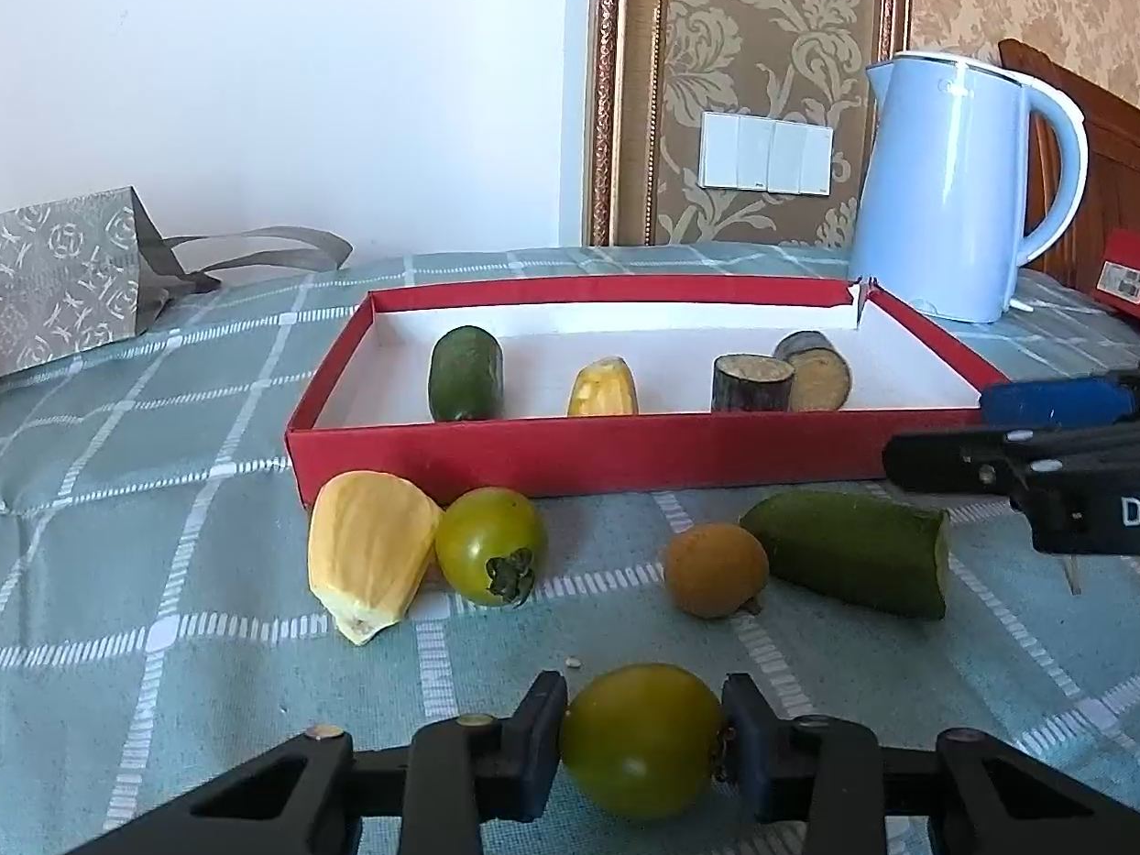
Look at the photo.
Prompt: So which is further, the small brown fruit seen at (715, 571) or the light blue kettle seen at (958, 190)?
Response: The light blue kettle.

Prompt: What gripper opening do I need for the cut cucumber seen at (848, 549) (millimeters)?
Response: Roughly 35 millimeters.

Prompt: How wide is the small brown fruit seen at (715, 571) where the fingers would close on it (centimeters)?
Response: Roughly 3.2 centimeters.

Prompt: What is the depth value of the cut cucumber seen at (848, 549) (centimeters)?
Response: Roughly 20.5 centimeters.

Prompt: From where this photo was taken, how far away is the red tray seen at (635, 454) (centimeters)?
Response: Roughly 24.5 centimeters.

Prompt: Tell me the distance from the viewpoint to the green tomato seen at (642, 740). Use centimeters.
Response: Roughly 12.5 centimeters.

